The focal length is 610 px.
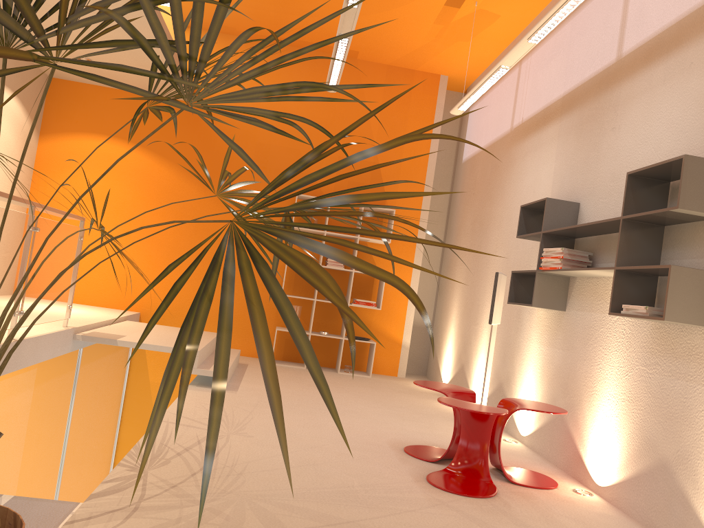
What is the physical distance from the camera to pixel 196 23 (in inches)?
62.3

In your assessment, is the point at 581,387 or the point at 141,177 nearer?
the point at 581,387

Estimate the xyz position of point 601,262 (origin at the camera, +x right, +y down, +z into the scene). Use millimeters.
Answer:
(1623, -7, 3970)

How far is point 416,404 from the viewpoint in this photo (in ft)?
19.0

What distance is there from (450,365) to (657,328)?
3780 millimetres

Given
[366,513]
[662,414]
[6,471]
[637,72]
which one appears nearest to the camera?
[366,513]

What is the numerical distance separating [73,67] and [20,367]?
398cm

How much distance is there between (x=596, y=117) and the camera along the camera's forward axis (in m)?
4.34

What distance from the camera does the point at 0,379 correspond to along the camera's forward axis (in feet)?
12.6

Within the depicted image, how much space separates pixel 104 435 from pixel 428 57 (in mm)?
5659

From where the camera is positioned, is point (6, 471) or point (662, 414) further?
point (6, 471)

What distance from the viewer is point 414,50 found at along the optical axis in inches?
280

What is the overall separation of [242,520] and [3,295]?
87.5 inches

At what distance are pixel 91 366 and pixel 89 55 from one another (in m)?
4.59

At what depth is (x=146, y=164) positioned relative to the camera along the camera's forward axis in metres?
7.30

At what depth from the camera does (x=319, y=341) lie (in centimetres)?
748

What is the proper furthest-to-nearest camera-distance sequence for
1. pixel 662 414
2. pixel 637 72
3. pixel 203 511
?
1. pixel 637 72
2. pixel 662 414
3. pixel 203 511

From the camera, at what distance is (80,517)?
2271 mm

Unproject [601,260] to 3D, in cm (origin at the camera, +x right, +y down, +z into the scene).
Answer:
(163, -2, 398)

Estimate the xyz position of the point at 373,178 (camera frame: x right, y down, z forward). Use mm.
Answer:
(270, -1068, 7609)

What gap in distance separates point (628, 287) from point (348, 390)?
10.8 feet

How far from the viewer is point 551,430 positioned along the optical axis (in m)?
4.30
